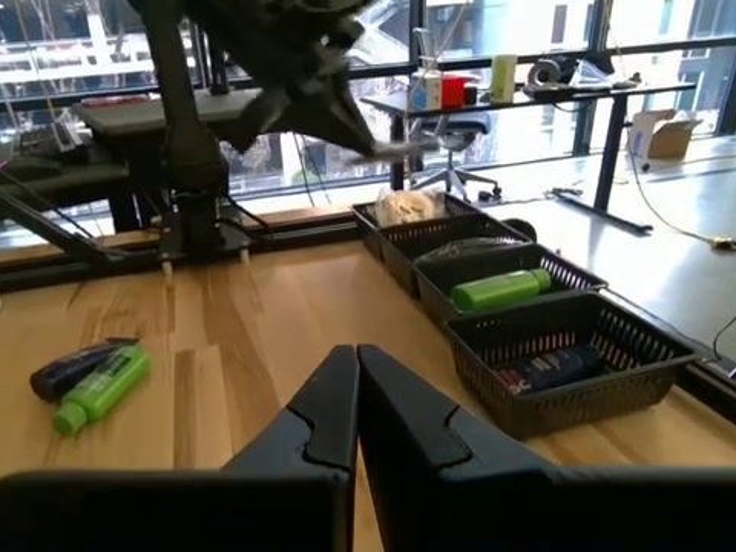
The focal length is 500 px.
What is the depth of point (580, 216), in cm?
311.6
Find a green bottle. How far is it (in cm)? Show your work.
Position in the image: (106, 385)
Opposite edges: (57, 428), (145, 352)
Size in pixels = √((145 - 57)² + (428 - 352)²) = 116 px
Actual size ≈ 9.7 cm
Distance from the camera = focal length × actual size / size in pixels = 500 × 9.7 / 116 = 41.8 cm
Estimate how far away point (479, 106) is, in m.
2.33
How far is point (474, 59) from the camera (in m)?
3.60
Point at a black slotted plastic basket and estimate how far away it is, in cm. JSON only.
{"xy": [456, 207], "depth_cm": 70.8}
